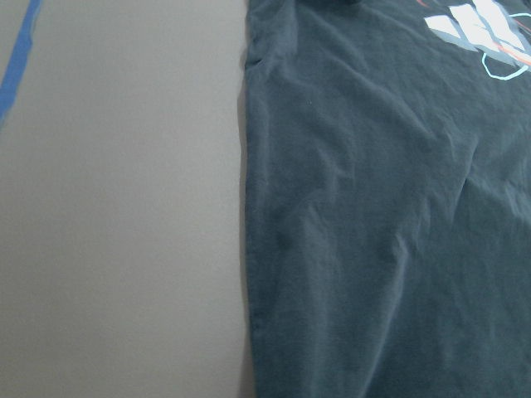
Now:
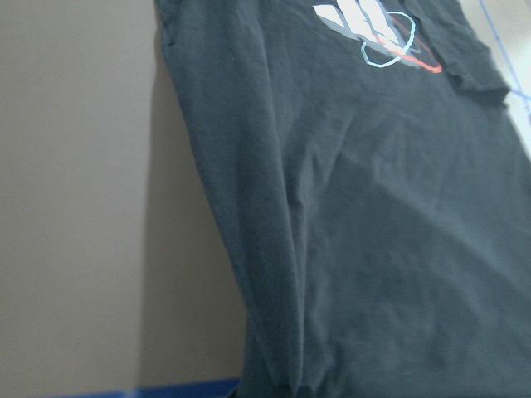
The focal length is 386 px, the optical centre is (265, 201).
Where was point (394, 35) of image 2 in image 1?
[519, 40]
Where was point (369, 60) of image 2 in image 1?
[491, 72]
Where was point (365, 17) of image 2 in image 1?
[484, 24]
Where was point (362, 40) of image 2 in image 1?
[481, 50]
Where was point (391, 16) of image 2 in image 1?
[514, 19]
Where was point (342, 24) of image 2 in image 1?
[458, 35]
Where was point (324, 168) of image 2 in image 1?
[448, 202]
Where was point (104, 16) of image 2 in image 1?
[212, 55]
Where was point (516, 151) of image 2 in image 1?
out of view
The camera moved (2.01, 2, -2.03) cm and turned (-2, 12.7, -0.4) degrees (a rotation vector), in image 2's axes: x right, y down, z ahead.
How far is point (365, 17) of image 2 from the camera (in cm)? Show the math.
Match in image 1: (484, 24)
Lens distortion: small
Corrected for the turn = (484, 24) rotated by (2, -12.7, 0.4) degrees = (386, 26)
Shift in x = 386 − 365 = 21 px
Pixels from centre = 386 − 265 = 121 px
Depth = (focal length × move right − pixels from centre × move ahead) ÷ shift = (386 × 2.01 − 121 × (-2.03)) ÷ 21 = (775.86 − (-245.63)) ÷ 21 = 1021.49 ÷ 21 = 48.6 cm
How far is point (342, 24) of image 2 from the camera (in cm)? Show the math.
Match in image 1: (458, 35)
Lens distortion: small
Corrected for the turn = (458, 35) rotated by (2, -12.7, 0.4) degrees = (363, 34)
Shift in x = 363 − 342 = 21 px
Pixels from centre = 363 − 265 = 98 px
Depth = (focal length × move right − pixels from centre × move ahead) ÷ shift = (386 × 2.01 − 98 × (-2.03)) ÷ 21 = (775.86 − (-198.94)) ÷ 21 = 974.8 ÷ 21 = 46.4 cm
